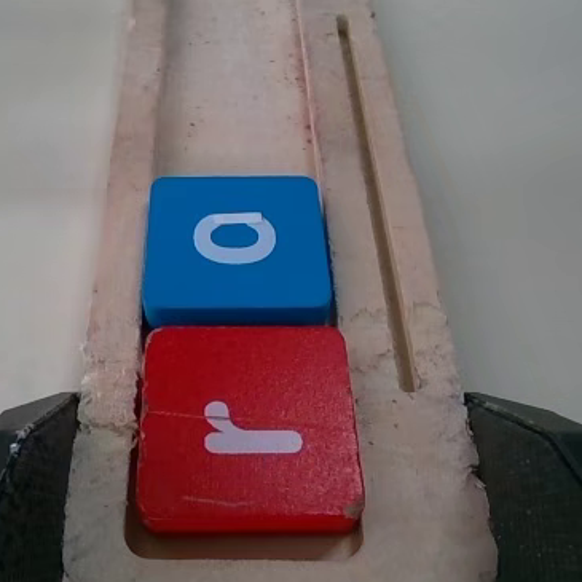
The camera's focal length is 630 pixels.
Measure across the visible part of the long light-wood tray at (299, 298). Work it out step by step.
Real span ≈ 5.9 cm
Edges: (93, 298), (437, 298)
Apparent span = 437 − 93 = 344 px
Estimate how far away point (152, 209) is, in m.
0.113
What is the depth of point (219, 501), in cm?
8.5
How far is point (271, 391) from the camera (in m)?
0.094
